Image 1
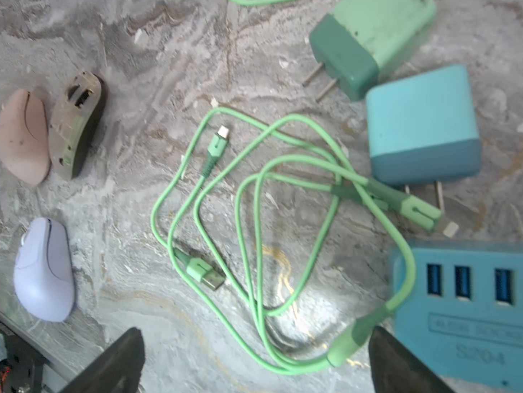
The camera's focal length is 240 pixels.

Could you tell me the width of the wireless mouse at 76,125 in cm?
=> 4.7 cm
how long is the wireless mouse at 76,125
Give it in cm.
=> 11.1 cm
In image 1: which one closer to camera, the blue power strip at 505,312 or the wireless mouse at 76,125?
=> The blue power strip
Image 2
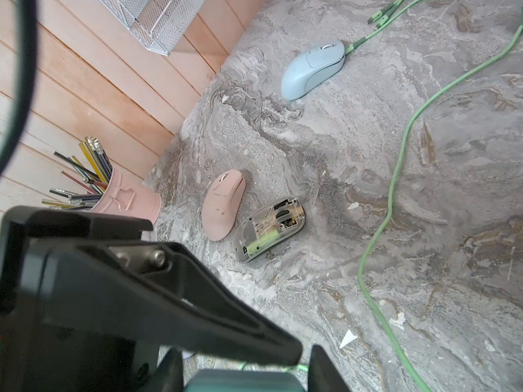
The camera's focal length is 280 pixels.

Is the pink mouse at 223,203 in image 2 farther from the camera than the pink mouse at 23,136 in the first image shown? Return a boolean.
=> True
